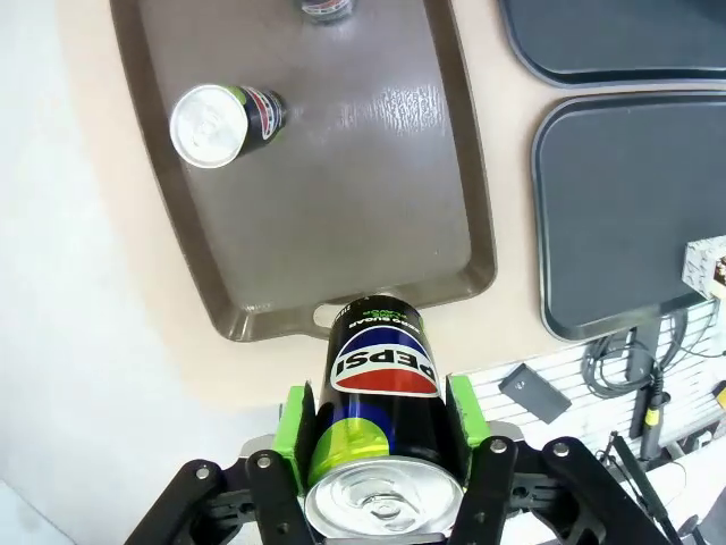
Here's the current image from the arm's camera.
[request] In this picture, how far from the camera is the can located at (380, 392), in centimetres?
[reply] roughly 16.1 cm
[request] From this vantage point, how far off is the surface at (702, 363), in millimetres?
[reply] roughly 650 mm
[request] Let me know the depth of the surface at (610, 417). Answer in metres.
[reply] roughly 0.704 m
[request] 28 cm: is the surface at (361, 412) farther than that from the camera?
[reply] no
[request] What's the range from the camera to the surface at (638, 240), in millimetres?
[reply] roughly 386 mm
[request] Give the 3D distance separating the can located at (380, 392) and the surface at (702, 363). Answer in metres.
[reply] roughly 0.882 m
